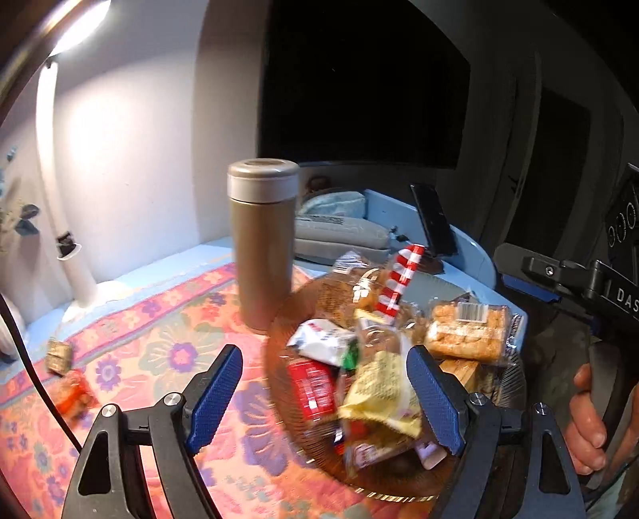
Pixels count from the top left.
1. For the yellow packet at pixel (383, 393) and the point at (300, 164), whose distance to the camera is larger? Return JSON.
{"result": "point at (300, 164)"}
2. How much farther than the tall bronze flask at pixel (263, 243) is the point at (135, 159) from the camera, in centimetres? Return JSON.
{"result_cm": 5.9}
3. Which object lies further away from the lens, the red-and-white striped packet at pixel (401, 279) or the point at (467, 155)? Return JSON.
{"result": "point at (467, 155)"}
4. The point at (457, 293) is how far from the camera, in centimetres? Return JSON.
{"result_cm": 28.4}
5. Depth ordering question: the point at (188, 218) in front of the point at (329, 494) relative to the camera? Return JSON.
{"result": false}
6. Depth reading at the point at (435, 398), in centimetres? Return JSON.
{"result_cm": 7.7}
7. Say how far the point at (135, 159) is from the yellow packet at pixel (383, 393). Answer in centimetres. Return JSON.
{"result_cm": 47.7}
